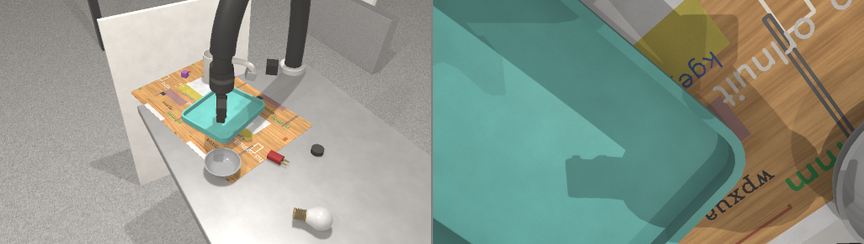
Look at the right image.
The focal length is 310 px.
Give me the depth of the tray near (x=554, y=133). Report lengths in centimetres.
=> Estimated at 18.4 cm.
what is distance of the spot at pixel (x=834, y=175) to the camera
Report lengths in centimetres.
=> I'd say 16.3 cm.
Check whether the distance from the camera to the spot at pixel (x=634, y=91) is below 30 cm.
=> yep
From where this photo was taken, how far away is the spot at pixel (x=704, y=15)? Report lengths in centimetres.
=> About 16.9 cm.
